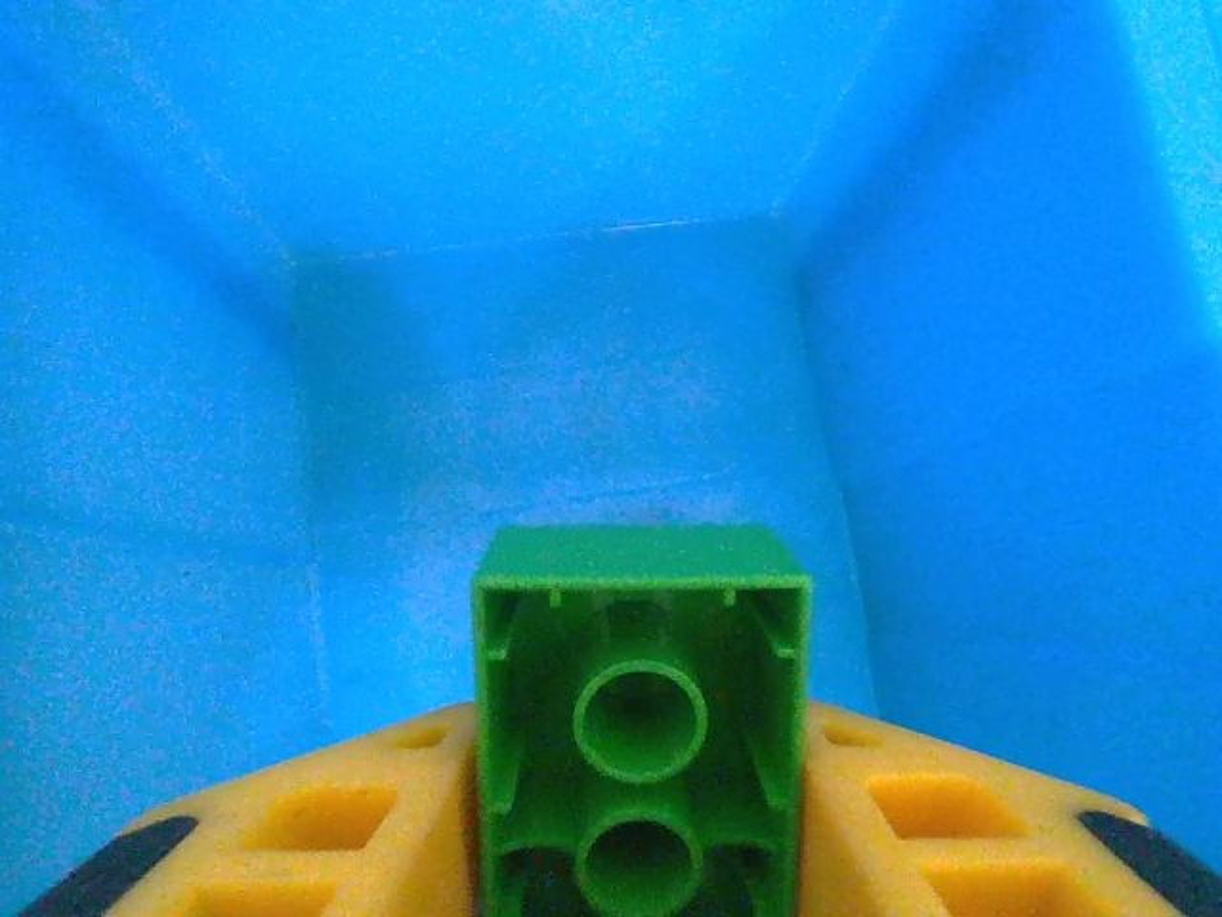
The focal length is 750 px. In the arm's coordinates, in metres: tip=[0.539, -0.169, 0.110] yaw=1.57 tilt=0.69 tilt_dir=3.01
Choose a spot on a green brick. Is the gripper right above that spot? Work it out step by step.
Green brick: at (642, 648)
Spot straight below the gripper: (630, 741)
Offset right in the picture ≈ -0.001 m
Offset up in the picture ≈ 0.011 m
Picture right, in the arm's axes = (cos(yaw), sin(yaw)) = (cos(1.57), sin(1.57)) = (0.001, 1.000)
Picture up, in the arm's axes = (-sin(yaw), cos(yaw)) = (-1.000, 0.001)
Move = offset right × picture right + offset up × picture up = -0.001 × (0.001, 1.000) + 0.011 × (-1.000, 0.001) = (-0.011, -0.001) m
Target = tip + move = (0.539, -0.169) + (-0.011, -0.001) = (0.528, -0.170) m
Length of the move = √((-0.011)² + (-0.001)²) = 0.011 m
Lined up (within 0.02 m)? 0.011 < 0.02, so yes
